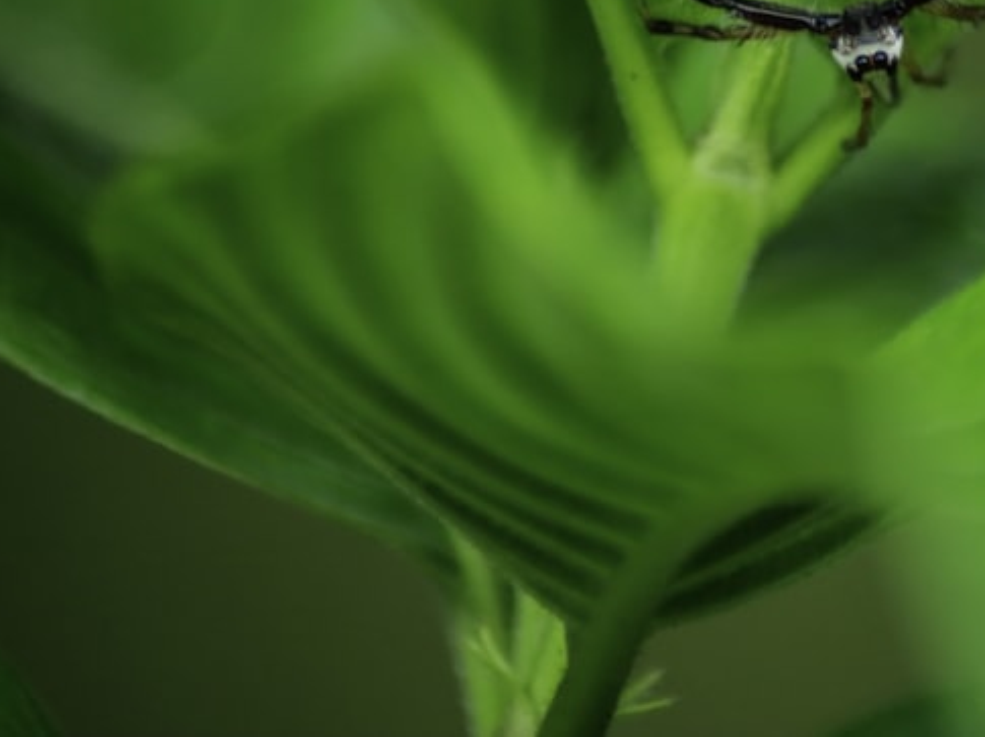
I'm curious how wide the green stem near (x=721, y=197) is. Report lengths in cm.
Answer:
0.5 cm.
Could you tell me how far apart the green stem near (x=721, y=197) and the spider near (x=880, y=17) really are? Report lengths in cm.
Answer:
1.4 cm.
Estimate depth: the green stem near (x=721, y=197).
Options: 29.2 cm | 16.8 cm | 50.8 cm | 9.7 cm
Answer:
16.8 cm
